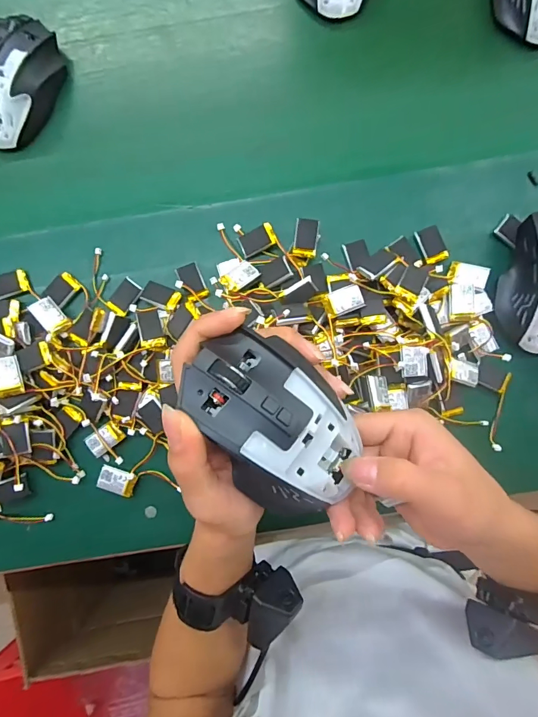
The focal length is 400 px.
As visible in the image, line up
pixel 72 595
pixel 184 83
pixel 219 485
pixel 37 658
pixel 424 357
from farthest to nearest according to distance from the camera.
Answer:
pixel 72 595 → pixel 37 658 → pixel 184 83 → pixel 424 357 → pixel 219 485

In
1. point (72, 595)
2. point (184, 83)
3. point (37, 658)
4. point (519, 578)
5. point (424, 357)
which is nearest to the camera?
point (519, 578)

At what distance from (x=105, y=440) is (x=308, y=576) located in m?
0.246

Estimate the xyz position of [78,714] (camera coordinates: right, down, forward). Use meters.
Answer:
(-0.496, 0.928, 1.009)

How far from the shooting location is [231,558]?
0.264 meters

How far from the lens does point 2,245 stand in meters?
0.383

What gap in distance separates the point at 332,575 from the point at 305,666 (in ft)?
0.316

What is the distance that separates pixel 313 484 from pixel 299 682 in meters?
0.214

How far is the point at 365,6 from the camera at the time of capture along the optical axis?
1.313 ft

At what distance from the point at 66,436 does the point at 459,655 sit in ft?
1.194

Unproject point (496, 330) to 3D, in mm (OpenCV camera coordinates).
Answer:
(197, -24, 352)

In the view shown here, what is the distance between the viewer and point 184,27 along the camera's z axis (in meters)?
0.390

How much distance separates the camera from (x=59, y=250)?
38.3cm

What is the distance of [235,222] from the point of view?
36.7cm

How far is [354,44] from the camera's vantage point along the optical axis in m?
0.408

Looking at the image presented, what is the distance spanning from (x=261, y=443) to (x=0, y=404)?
0.847ft

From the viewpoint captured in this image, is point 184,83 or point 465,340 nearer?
point 465,340

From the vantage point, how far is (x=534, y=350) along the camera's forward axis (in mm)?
356

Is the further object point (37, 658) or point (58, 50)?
point (37, 658)

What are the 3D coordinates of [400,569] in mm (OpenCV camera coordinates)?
(130, 209, 390)

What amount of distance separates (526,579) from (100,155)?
492mm

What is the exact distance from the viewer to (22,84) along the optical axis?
0.365 metres
